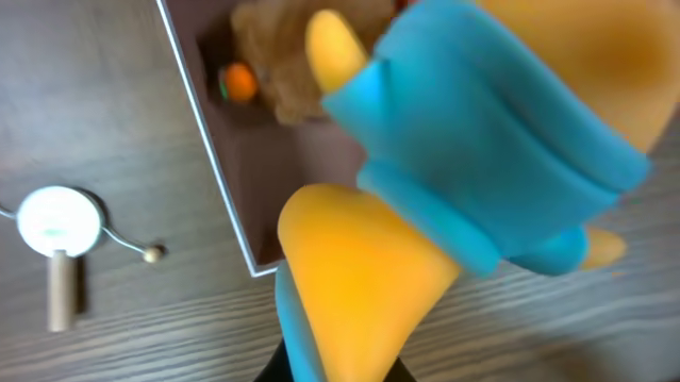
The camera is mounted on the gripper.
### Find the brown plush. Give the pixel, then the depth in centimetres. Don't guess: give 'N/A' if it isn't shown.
<271, 55>, 19.8 cm

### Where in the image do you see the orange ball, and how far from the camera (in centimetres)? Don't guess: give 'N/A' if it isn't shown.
<238, 82>, 20.9 cm

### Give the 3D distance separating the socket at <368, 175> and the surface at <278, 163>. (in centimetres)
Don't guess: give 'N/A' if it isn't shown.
N/A

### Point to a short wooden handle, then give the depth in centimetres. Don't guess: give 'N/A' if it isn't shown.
<62, 293>, 24.2 cm

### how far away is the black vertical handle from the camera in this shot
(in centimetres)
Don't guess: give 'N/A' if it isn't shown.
N/A

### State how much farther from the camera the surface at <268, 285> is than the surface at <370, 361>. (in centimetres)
Roughly 21.7 cm

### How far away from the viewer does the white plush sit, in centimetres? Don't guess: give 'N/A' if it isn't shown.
N/A

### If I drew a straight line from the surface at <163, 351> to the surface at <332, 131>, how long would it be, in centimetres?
Roughly 22.1 cm

